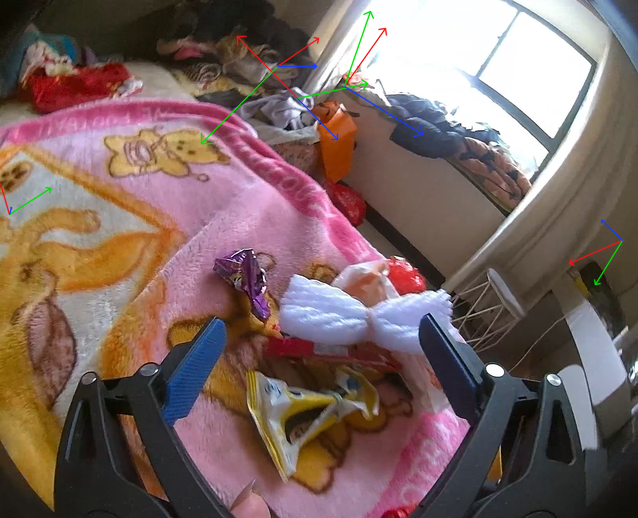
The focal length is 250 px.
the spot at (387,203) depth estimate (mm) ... 1531
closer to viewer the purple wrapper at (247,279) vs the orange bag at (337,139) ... purple wrapper
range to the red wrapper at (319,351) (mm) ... 180
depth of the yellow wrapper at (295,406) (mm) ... 138
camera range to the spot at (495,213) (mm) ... 1118
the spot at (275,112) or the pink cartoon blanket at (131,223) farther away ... spot at (275,112)
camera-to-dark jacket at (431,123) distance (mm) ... 1189
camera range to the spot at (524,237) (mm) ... 955
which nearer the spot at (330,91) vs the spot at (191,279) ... spot at (191,279)
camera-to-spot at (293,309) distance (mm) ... 167
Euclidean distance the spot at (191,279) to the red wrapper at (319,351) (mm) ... 118
